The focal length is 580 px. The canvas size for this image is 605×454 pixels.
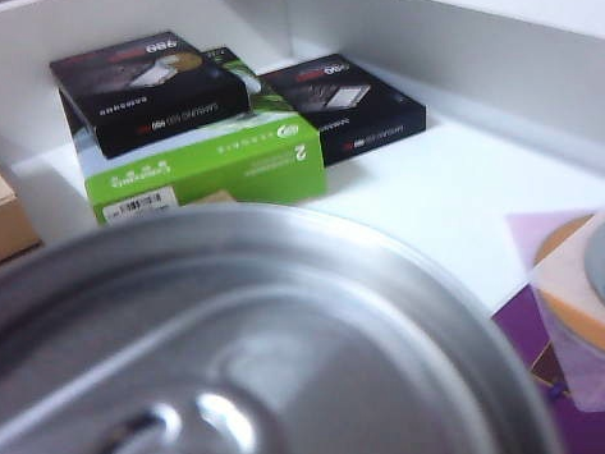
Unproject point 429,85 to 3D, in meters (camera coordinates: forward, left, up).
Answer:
(0.468, -0.103, 0.115)

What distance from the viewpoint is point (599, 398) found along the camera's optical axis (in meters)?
0.25

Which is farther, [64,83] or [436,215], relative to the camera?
[64,83]

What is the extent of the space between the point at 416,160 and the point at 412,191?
0.04 m

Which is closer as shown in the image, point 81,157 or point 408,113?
point 81,157

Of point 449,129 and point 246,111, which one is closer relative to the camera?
point 246,111

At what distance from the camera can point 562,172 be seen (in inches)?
14.92

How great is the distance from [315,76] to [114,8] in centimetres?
16.5

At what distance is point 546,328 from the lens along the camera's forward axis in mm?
280

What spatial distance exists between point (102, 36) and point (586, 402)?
0.43 metres

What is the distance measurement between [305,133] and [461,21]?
0.15 meters

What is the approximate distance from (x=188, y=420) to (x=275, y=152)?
0.634 feet

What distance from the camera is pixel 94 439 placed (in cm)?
20.7

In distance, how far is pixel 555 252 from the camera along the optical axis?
318mm

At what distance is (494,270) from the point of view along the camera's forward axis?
31.9 cm

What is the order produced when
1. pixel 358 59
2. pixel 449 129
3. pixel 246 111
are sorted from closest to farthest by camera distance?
pixel 246 111 < pixel 449 129 < pixel 358 59

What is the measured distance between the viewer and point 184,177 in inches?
13.68

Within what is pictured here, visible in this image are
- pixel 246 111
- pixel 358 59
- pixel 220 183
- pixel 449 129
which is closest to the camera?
pixel 220 183

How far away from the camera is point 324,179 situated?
1.291ft

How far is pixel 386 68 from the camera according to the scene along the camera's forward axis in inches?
19.52

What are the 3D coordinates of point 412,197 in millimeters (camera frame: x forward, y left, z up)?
(381, -73, 20)

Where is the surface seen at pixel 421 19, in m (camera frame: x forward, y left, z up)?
(0.442, -0.091, 0.158)

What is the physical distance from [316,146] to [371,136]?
6.5 centimetres
